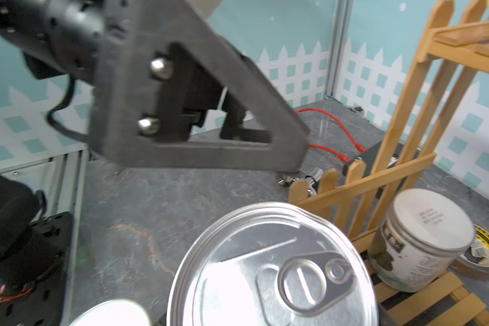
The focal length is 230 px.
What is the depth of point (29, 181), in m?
0.48
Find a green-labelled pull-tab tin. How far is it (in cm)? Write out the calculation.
Pixel: (273, 302)
Edge pixels: (168, 302), (376, 302)
Apparent size = 376 - 168 = 208 px
True size: about 7.2 cm
Distance from the camera = focal length * true size / apparent size = 230 * 7.2 / 208 = 8.0 cm
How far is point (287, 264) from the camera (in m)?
0.09
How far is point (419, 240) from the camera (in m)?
0.24
